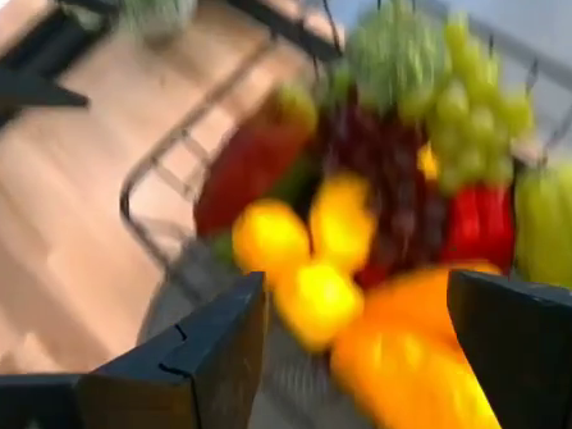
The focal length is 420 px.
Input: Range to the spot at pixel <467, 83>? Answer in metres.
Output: roughly 0.219 metres
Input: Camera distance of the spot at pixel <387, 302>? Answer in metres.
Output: roughly 0.257 metres
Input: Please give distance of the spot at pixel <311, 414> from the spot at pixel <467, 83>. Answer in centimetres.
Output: roughly 24.7 centimetres
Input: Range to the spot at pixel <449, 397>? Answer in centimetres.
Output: roughly 19.5 centimetres
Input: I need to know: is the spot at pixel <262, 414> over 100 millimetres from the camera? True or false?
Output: true
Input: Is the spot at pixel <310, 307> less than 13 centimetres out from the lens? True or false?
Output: false
